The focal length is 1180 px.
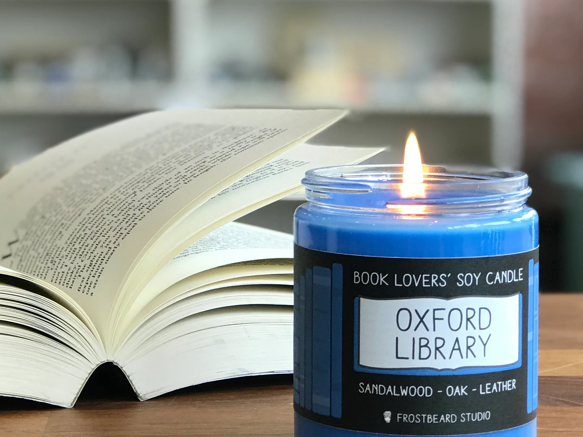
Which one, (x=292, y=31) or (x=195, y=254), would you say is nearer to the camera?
(x=195, y=254)

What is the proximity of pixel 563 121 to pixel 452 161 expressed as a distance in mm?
504

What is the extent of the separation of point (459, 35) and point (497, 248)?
3.81 m

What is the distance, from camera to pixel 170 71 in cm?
391

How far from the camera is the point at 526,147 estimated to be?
4.28 m

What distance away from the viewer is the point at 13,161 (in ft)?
13.0

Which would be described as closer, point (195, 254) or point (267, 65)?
point (195, 254)

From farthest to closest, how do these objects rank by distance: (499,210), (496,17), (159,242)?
(496,17)
(159,242)
(499,210)

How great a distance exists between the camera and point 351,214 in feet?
1.47

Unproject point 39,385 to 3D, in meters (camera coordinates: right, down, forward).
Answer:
(-0.12, 0.08, 0.56)

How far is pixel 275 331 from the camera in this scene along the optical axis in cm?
61

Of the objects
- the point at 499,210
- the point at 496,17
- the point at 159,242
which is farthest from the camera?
the point at 496,17

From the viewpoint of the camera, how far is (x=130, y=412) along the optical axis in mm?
551

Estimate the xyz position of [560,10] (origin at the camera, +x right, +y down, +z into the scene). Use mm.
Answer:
(956, -741, 4217)

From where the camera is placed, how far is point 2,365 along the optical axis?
1.81ft

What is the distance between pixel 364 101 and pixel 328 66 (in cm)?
17

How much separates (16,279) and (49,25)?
11.7 ft

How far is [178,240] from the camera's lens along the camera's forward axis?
22.4 inches

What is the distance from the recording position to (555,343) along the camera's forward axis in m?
0.70

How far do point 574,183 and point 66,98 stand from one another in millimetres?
1709

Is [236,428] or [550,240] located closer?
[236,428]

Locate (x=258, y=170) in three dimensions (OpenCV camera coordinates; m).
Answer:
(-0.02, -0.02, 0.60)

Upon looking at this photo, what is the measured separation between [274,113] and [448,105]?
11.0 ft
